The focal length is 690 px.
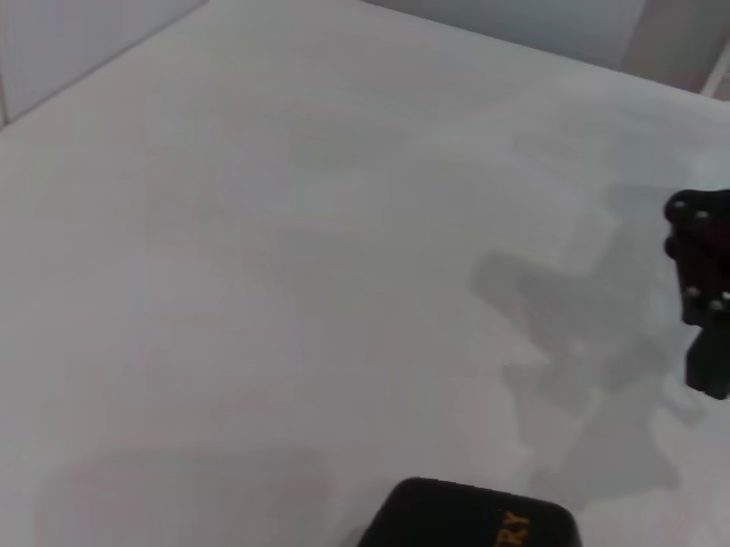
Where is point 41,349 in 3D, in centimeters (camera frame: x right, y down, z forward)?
(-18.6, 4.3, 41.2)

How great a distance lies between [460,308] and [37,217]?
30.2 centimetres

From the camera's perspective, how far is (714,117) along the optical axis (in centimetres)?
73.1

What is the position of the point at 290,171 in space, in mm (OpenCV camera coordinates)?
(-55, -86, 568)

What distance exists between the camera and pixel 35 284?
44.7cm

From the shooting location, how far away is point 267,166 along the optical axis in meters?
0.57

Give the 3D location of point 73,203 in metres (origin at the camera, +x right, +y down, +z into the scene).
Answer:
(-0.205, -0.053, 0.505)

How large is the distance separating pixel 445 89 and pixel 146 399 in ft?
1.48

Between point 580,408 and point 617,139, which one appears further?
point 617,139

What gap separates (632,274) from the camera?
0.53 meters

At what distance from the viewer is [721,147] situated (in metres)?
0.68

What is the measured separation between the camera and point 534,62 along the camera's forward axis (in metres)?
0.78

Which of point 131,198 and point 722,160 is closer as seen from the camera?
point 131,198

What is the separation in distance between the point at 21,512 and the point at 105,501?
3.9 cm

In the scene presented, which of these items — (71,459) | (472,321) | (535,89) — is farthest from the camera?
(535,89)

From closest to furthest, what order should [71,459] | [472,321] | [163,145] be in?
[71,459], [472,321], [163,145]

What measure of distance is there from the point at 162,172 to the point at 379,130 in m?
0.20

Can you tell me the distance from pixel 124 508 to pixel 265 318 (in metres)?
0.14

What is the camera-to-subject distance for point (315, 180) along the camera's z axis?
1.849ft

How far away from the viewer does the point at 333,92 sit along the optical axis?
669mm

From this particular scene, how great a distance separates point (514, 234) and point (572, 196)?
82mm

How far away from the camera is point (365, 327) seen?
0.46 m

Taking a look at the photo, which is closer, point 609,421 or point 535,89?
point 609,421
